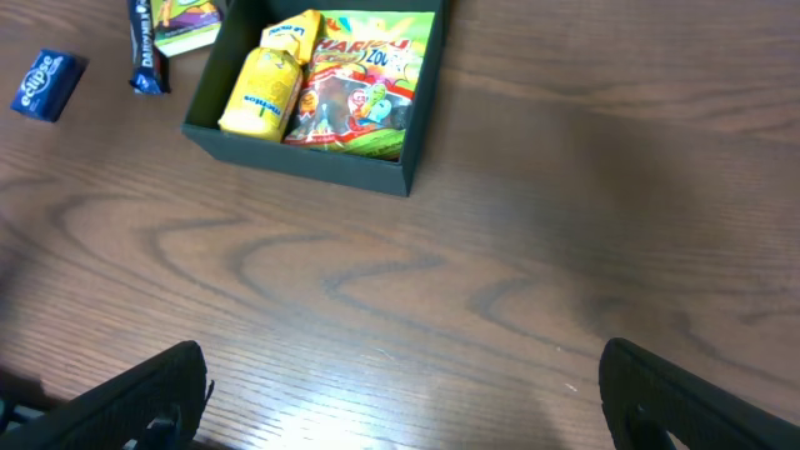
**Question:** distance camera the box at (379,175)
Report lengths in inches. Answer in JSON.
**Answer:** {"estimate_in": 13.8}

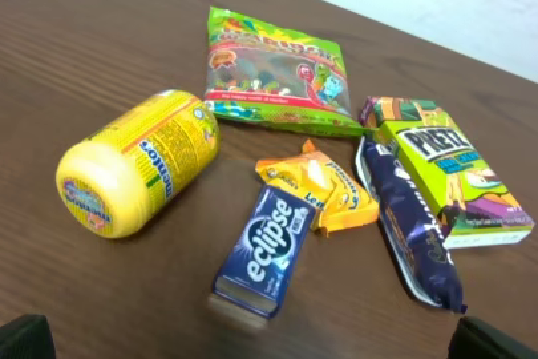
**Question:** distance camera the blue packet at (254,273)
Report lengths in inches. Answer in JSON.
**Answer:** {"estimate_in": 9.3}

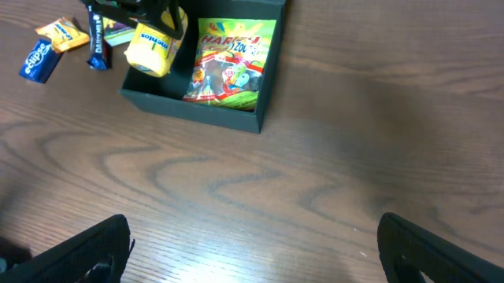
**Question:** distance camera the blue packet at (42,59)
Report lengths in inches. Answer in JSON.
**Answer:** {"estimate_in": 17.6}

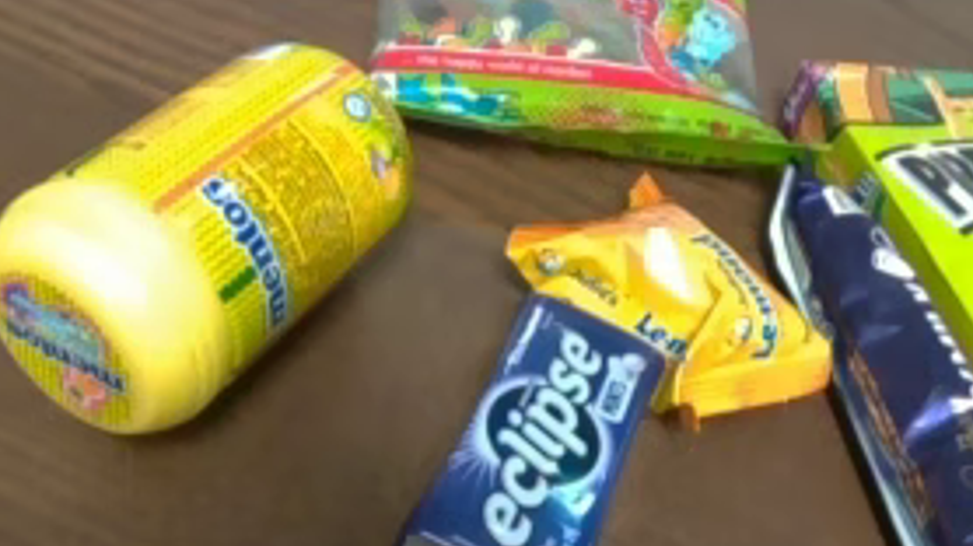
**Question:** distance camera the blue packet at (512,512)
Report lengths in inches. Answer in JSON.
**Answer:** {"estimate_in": 9.4}

